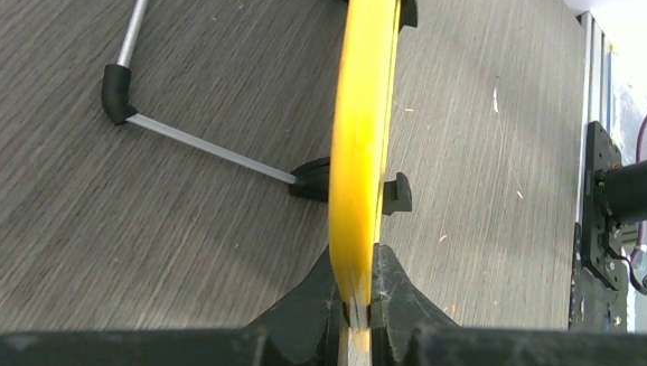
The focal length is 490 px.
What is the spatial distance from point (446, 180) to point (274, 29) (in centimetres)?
16.2

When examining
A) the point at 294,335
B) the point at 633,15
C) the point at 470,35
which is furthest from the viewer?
the point at 633,15

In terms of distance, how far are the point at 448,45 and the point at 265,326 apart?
374 mm

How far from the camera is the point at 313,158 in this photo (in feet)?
0.93

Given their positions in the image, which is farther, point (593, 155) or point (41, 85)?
point (593, 155)

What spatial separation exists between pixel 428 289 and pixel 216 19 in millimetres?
206

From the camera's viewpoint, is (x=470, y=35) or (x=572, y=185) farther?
(x=572, y=185)

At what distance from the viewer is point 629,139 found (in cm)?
63.3

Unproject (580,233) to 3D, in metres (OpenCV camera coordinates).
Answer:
(0.263, 0.051, 0.471)

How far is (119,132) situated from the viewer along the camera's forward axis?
0.22 m

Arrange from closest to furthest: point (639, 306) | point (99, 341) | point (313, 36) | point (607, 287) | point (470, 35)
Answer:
point (99, 341) → point (313, 36) → point (470, 35) → point (607, 287) → point (639, 306)

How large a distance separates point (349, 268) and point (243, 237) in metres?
0.18

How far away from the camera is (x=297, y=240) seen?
10.22 inches

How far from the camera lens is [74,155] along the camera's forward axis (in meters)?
0.20

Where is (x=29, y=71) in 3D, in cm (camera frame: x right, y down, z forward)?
(-11.7, -4.5, 20.4)

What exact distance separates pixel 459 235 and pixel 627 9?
0.54 metres

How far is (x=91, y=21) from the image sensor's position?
225 mm

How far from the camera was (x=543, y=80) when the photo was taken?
511mm

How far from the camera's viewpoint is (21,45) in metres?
0.20

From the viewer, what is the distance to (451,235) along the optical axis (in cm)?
34.1

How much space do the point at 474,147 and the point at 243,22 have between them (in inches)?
8.31

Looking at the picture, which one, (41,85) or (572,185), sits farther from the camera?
(572,185)

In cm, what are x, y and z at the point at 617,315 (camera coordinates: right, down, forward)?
(30.2, 13.6, 46.7)
